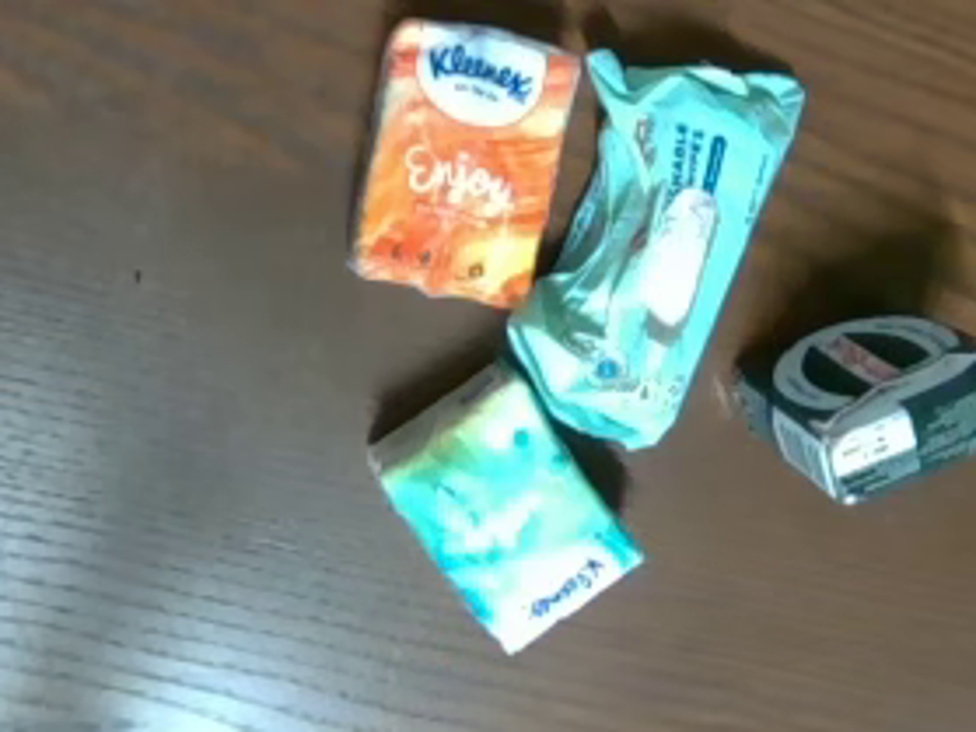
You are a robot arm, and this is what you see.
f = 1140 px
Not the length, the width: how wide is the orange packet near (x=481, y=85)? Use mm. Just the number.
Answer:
52
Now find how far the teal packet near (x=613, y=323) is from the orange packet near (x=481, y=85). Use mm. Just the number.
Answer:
78
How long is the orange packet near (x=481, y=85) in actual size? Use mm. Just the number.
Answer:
75
